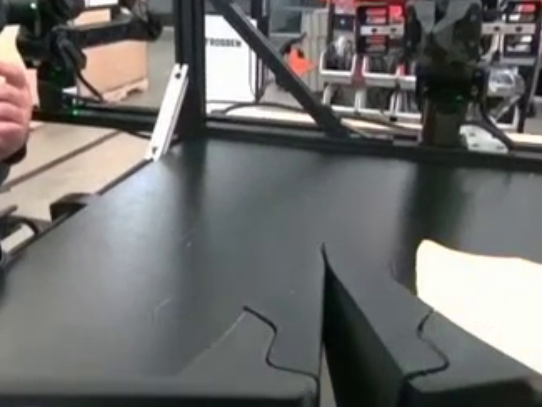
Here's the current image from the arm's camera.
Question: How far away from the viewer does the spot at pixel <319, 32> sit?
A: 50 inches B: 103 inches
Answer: B: 103 inches

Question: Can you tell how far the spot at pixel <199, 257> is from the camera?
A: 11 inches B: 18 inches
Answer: B: 18 inches

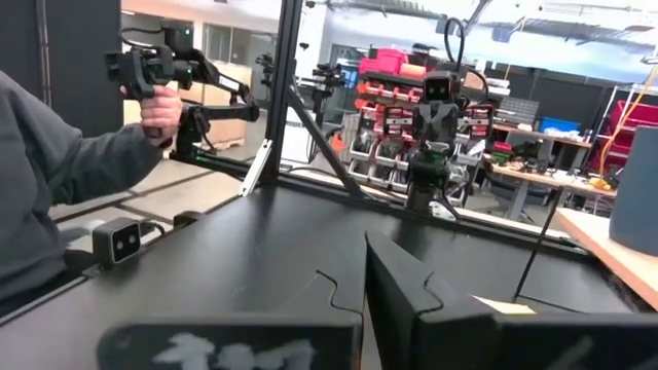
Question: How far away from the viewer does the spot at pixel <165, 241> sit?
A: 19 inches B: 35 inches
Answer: A: 19 inches

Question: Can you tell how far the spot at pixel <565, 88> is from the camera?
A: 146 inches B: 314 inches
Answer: A: 146 inches

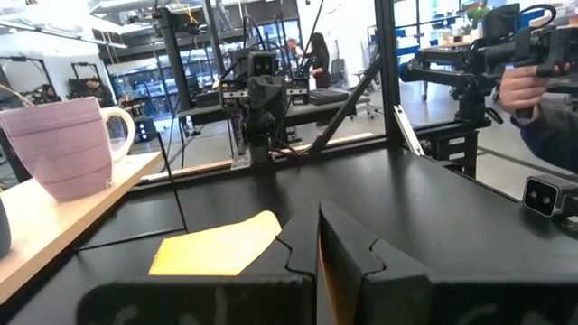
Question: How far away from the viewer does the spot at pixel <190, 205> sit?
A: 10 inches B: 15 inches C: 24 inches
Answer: C: 24 inches

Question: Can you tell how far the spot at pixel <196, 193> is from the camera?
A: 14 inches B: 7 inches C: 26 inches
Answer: C: 26 inches

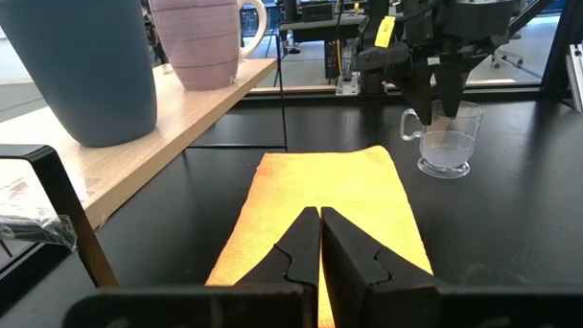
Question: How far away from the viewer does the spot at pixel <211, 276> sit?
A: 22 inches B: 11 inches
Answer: B: 11 inches

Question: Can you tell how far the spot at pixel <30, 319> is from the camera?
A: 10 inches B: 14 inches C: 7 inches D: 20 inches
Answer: A: 10 inches

